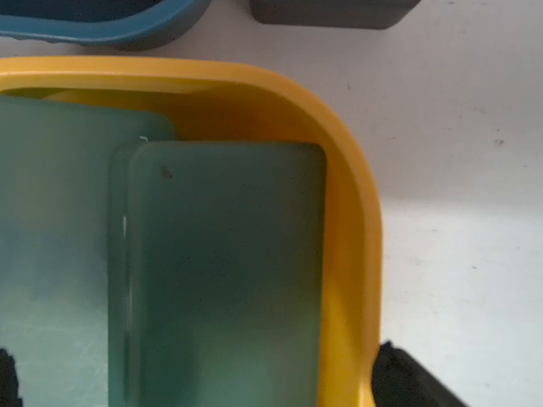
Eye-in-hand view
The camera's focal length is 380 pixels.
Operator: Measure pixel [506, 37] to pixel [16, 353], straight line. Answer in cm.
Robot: 23.6 cm.
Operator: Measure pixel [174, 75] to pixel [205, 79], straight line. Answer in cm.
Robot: 1.0 cm.
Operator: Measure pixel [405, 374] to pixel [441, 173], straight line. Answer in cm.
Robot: 12.0 cm.
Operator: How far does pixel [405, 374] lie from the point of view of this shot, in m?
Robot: 0.097 m.
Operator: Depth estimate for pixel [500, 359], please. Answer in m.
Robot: 0.211 m.
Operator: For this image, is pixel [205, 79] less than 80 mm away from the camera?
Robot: No.
